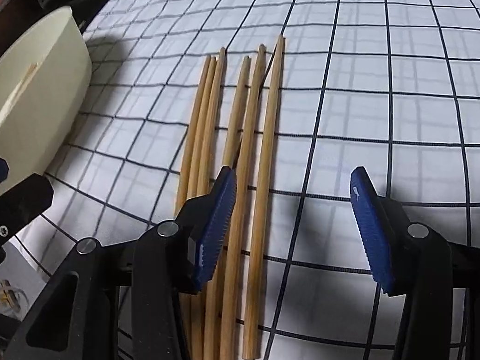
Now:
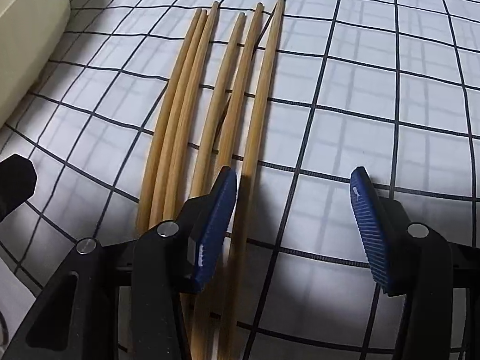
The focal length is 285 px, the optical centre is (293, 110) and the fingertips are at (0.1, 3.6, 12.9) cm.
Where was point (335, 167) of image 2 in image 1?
[337, 188]
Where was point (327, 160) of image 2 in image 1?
[329, 183]
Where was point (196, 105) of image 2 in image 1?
[214, 145]
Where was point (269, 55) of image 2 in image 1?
[273, 93]
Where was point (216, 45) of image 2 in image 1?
[226, 89]
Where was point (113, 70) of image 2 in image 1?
[138, 120]
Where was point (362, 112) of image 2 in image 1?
[359, 137]
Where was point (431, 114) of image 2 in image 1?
[424, 130]
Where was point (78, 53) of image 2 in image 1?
[105, 105]
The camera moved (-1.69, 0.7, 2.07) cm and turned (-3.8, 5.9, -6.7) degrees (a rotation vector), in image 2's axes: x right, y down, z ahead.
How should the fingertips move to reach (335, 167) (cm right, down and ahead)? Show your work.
In image 1: (337, 188)
Lens distortion: small
Corrected for the turn = (337, 188) rotated by (3.8, -5.9, 6.7) degrees = (299, 170)
Parallax in x = 299 - 335 = -36 px
Pixels from centre = 299 - 293 = 6 px
Depth = (focal length × move right - pixels from centre × move ahead) / parallax = (285 × (-1.69) - 6 × 2.07) / (-36) = (-481.65 - 12.42) / (-36) = -494.07 / (-36) = 13.7 cm
Right of the camera = (x - centre x) × depth / focal length = (335 - 293) × 13.7 / 285 = 2.0 cm
Down from the camera = (y - centre y) × depth / focal length = (167 - 110) × 13.7 / 285 = 2.7 cm
From the fingertips = (right, down, depth) - fingertips = (2.0, 2.7, 13.7) - (0.1, 3.6, 12.9) = (1.9, -0.9, 0.8) cm
Between the fingers? maybe
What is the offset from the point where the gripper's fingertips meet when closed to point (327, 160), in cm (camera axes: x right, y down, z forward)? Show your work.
In image 1: (329, 183)
Lens distortion: small
Corrected for the turn = (329, 183) rotated by (3.8, -5.9, 6.7) degrees = (292, 165)
Parallax in x = 292 - 327 = -35 px
Pixels from centre = 292 - 293 = -1 px
Depth = (focal length × move right - pixels from centre × move ahead) / parallax = (285 × (-1.69) - (-1) × 2.07) / (-35) = (-481.65 - (-2.07)) / (-35) = -479.58 / (-35) = 13.7 cm
Right of the camera = (x - centre x) × depth / focal length = (327 - 293) × 13.7 / 285 = 1.6 cm
Down from the camera = (y - centre y) × depth / focal length = (160 - 110) × 13.7 / 285 = 2.4 cm
From the fingertips = (right, down, depth) - fingertips = (1.6, 2.4, 13.7) - (0.1, 3.6, 12.9) = (1.5, -1.2, 0.8) cm
Between the fingers? maybe
